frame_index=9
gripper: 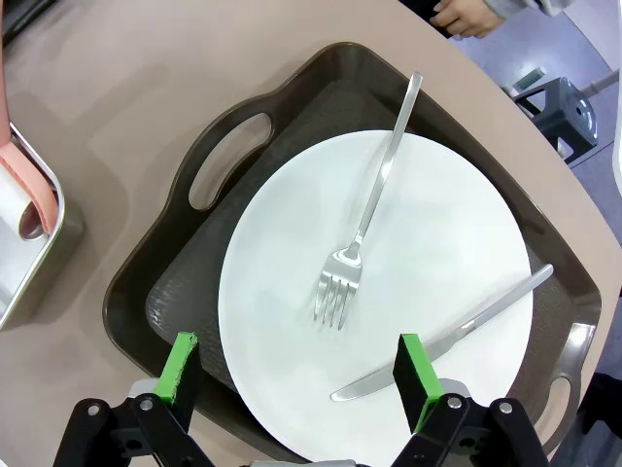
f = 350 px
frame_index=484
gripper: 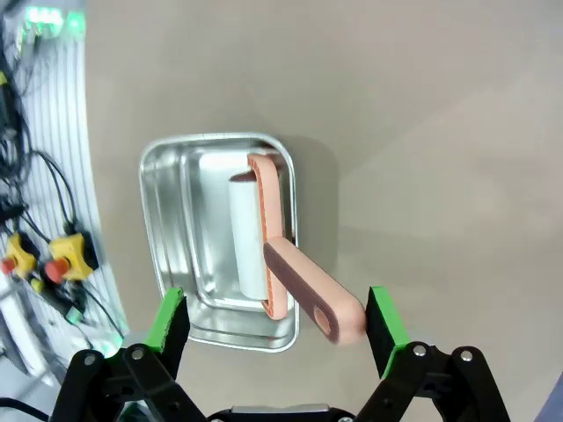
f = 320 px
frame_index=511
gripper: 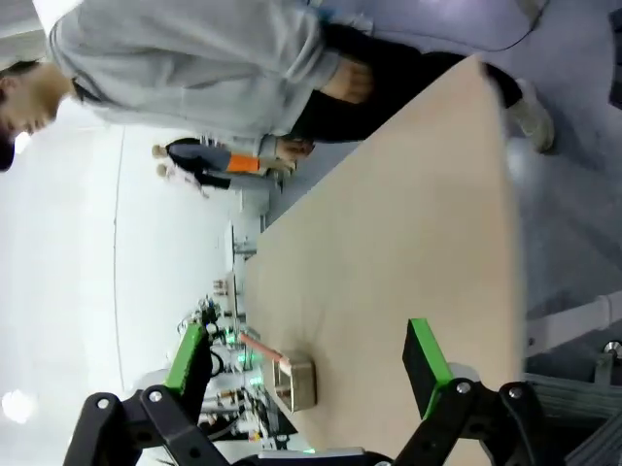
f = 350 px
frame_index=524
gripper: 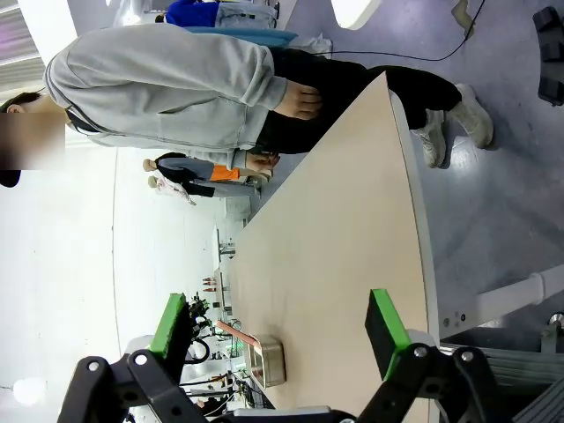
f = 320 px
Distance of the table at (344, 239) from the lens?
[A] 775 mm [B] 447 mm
B
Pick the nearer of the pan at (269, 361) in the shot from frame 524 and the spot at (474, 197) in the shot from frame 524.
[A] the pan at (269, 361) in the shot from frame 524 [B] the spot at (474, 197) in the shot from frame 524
A
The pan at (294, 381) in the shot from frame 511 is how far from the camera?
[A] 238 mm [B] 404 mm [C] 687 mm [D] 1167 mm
C
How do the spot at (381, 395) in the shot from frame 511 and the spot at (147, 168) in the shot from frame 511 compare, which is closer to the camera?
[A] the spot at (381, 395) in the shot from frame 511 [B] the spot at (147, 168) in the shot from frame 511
A
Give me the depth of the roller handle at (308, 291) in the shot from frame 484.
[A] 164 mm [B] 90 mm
A
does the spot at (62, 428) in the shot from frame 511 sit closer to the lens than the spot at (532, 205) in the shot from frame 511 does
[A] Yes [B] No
B
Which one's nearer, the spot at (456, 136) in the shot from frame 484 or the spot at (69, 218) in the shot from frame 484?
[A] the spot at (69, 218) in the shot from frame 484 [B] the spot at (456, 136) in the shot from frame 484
B
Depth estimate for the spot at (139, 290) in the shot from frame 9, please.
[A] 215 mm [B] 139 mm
A
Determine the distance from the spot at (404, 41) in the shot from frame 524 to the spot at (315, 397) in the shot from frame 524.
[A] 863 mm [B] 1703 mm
B
